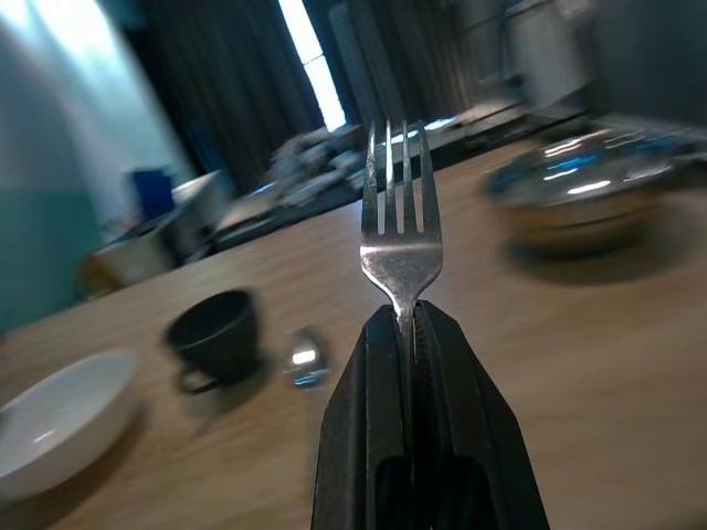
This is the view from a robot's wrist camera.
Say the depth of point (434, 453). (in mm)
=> It's roughly 68 mm from the lens.
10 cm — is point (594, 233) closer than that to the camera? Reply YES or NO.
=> NO
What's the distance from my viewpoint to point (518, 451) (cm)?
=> Somewhere near 6.6 cm.
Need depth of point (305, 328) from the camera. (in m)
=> Estimated at 0.432 m.
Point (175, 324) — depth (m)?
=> 0.399 m or so.
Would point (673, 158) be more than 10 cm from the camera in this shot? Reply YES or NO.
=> YES
